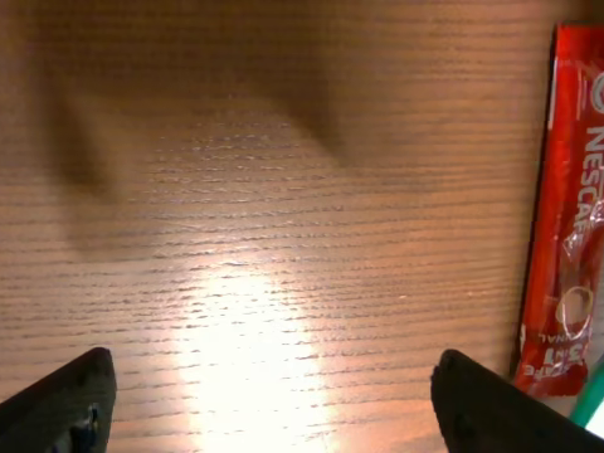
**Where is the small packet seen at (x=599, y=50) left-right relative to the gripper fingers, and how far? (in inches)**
Right by 4.7 in

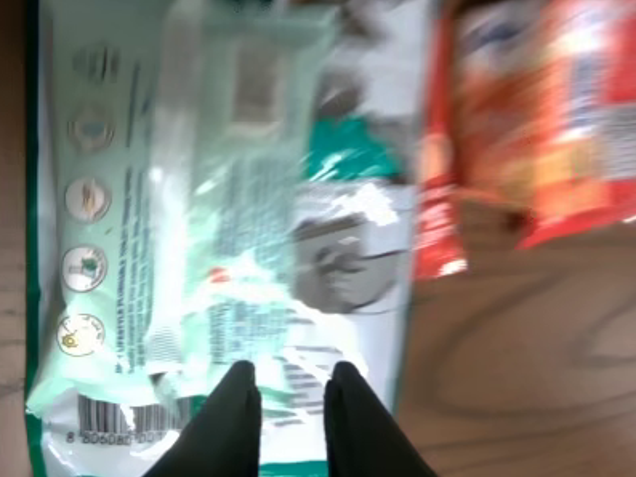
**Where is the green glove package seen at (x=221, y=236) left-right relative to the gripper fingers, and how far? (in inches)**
Left by 0.7 in

